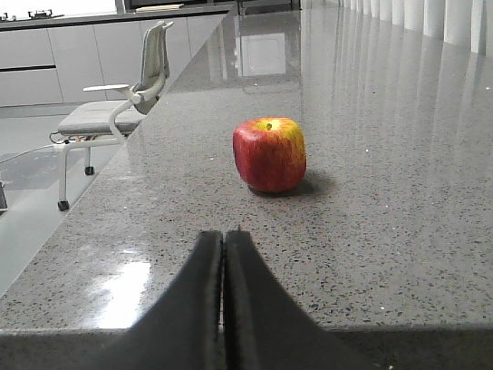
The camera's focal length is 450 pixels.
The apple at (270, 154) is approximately 6.8 centimetres in width.
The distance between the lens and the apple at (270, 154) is 41.0 centimetres.
